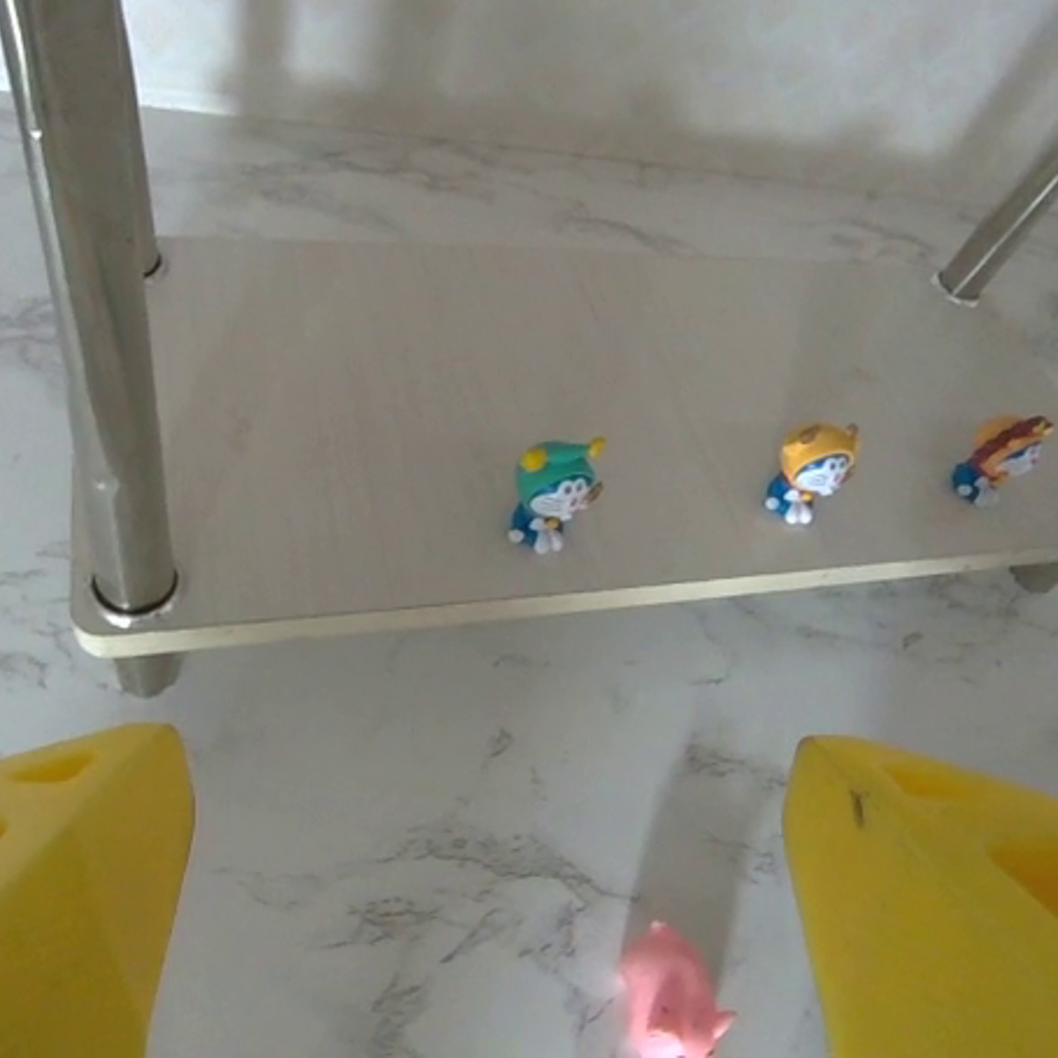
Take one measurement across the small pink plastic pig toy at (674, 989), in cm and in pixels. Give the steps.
Actual span ≈ 2.9 cm
Edge pixels: (626, 995), (711, 986)
Span in pixels = √((711 − 626)² + (995 − 986)²) = 85 px
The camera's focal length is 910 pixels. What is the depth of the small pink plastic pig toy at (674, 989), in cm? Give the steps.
Depth = focal length × actual span / span in pixels = 910 × 2.9 / 85 = 31.0 cm
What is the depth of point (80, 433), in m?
0.226
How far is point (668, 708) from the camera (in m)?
0.398
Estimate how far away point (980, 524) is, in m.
0.420
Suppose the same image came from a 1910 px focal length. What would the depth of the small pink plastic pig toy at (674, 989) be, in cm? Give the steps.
Depth = focal length × actual span / span in pixels = 1910 × 2.9 / 85 = 65.2 cm
